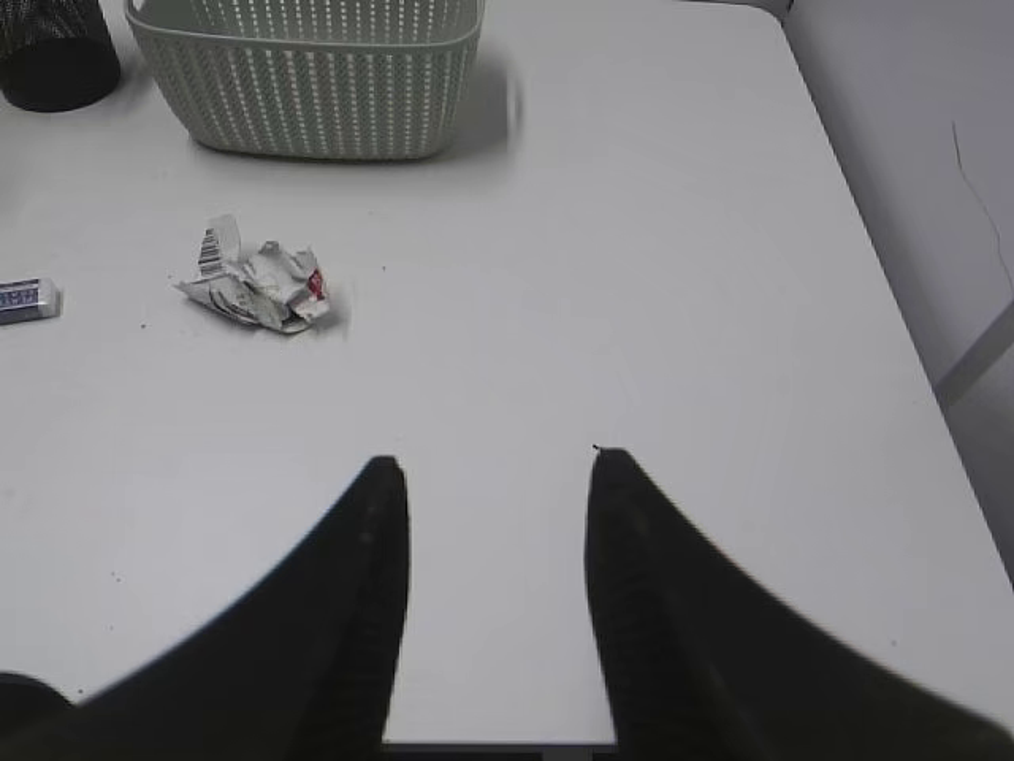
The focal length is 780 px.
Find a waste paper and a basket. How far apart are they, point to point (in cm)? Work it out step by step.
Waste paper: pixel (255, 284), depth ≈ 40.8 cm
Basket: pixel (309, 81), depth ≈ 44.8 cm
Gap across the image ≈ 12.1 cm
Depth gap = 44.8 - 40.8 = 4.0 cm
Total distance = √(gap across the image² + depth gap²) = √(12.1² + 4.0²) = 12.7 cm
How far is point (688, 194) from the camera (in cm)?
50.9
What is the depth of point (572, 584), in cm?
34.4
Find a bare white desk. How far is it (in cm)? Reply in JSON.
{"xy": [634, 256], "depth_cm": 47.1}
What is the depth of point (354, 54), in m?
0.43
